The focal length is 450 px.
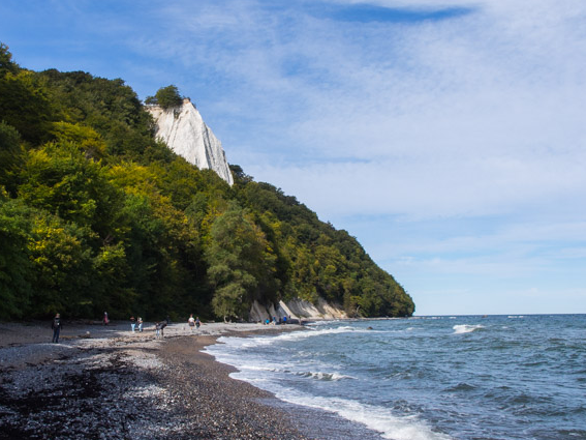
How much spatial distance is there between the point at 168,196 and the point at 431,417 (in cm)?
6159

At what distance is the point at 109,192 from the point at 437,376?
29107mm

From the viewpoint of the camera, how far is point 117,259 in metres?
34.2

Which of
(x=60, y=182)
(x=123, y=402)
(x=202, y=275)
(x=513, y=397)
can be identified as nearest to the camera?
(x=123, y=402)

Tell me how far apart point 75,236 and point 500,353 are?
29.7 m

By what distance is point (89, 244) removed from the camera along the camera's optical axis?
33796 mm

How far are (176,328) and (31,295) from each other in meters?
15.1

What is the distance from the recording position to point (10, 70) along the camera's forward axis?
62265 millimetres

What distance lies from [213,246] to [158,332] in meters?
27.8

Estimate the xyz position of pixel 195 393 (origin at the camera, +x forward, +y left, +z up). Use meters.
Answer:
(12.22, 2.73, -4.84)

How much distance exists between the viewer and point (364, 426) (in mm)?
10894

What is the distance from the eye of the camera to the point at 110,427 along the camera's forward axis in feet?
26.7

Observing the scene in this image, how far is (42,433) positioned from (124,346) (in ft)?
54.4

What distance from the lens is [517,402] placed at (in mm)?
15140

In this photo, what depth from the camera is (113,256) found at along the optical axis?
32943 mm

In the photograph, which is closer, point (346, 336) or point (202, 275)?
point (346, 336)

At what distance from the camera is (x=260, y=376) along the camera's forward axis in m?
18.1

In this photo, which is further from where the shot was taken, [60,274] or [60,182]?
[60,182]

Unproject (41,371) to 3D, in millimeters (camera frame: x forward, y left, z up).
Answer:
(13637, 8087, -4865)

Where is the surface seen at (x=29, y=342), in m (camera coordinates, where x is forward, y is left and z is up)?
(20.66, 12.86, -5.96)

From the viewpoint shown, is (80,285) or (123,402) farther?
(80,285)

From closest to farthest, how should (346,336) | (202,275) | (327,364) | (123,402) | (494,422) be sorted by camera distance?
(123,402) → (494,422) → (327,364) → (346,336) → (202,275)

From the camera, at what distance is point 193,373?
16.1 metres
